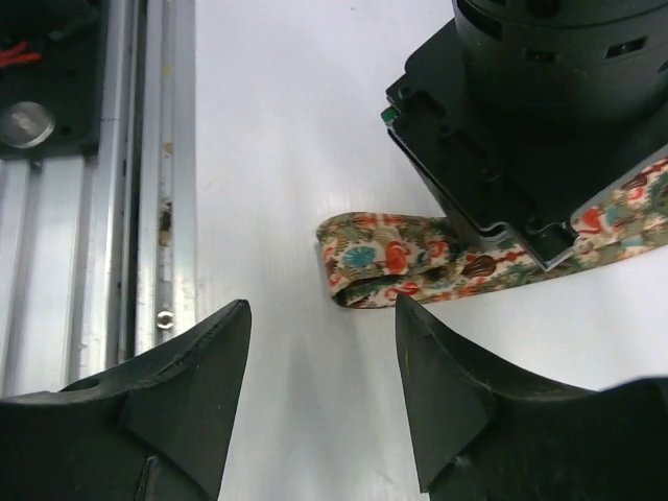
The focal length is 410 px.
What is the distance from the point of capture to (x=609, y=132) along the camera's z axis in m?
0.104

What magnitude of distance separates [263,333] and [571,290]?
0.544 feet

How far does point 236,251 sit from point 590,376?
0.635 feet

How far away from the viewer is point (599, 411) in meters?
0.039

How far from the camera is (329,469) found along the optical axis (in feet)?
0.617

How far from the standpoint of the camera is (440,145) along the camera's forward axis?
12.8 cm

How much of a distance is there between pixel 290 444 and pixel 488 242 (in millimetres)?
129

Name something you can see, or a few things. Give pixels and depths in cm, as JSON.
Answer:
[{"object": "aluminium rail", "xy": [146, 157], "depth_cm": 24.1}]

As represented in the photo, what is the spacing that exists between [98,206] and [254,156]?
0.090 metres

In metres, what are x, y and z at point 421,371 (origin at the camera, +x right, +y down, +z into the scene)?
(0.021, 0.030, 0.104)

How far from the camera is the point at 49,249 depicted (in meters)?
0.216

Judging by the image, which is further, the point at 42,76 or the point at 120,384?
the point at 42,76

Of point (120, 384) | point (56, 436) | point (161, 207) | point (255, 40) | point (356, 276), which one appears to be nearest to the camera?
point (56, 436)

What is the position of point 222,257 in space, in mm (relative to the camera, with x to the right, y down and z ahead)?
(-60, 2, 220)

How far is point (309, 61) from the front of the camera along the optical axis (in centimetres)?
26.7

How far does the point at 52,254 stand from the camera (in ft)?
0.708

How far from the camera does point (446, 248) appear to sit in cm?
20.7

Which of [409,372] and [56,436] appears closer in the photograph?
[56,436]
